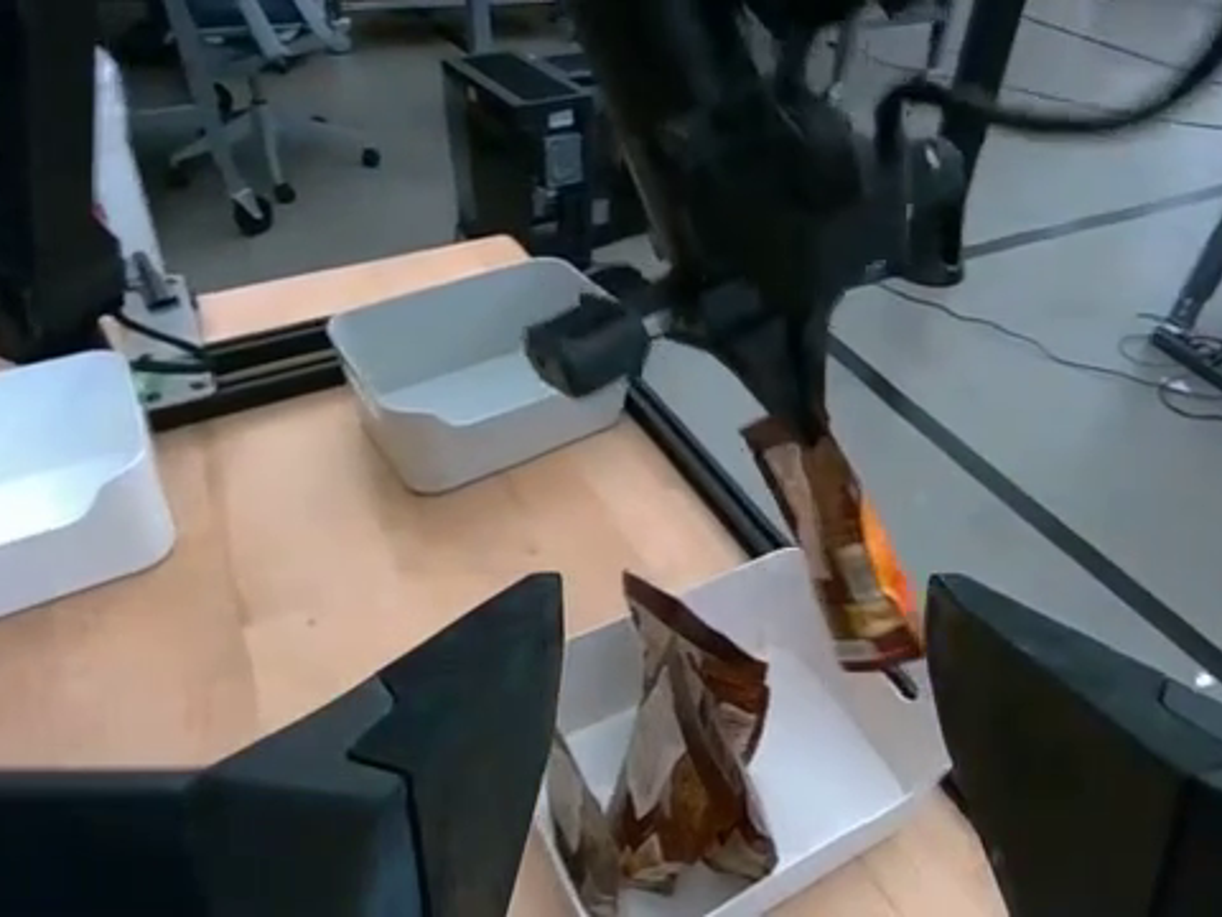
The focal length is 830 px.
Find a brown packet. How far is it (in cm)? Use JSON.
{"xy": [861, 589], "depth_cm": 34.6}
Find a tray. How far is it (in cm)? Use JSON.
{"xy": [8, 505], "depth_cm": 54.0}
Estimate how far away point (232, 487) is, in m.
0.569
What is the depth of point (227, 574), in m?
0.513
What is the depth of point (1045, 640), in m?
0.081
